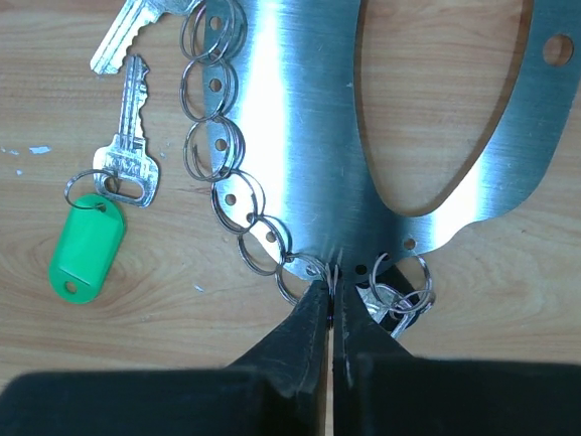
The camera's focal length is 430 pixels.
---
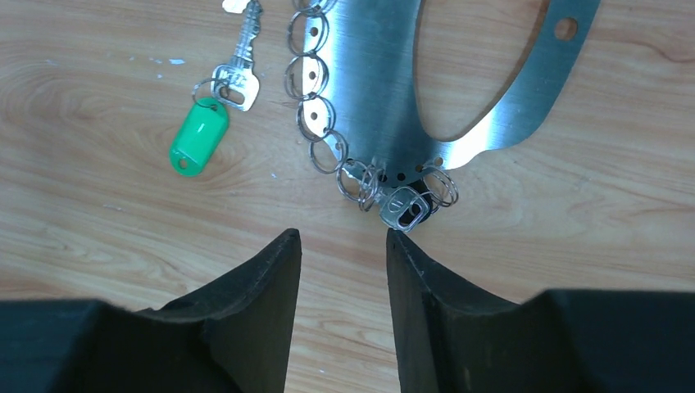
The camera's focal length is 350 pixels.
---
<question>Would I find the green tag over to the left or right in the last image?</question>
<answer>Left.</answer>
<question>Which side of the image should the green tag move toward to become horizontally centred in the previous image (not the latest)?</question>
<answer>Right.</answer>
